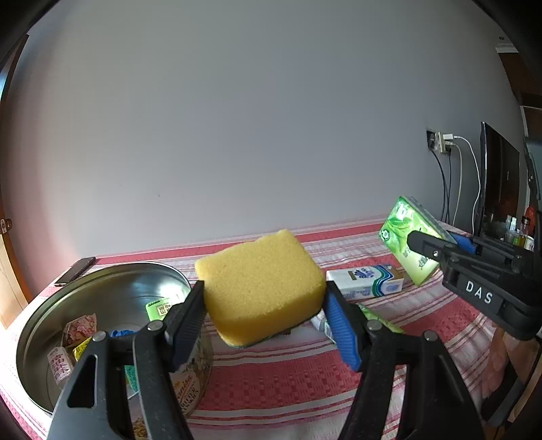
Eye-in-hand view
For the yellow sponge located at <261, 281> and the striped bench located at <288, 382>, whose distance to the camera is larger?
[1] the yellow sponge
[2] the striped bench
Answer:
2
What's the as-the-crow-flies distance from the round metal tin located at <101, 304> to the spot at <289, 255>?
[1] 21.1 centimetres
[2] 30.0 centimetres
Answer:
2
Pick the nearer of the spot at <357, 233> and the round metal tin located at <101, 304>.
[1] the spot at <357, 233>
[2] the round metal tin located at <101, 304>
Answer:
2
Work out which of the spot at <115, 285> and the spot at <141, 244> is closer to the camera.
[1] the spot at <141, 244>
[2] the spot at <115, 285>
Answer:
2
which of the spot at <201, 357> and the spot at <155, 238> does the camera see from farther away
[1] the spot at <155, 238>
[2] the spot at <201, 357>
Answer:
1
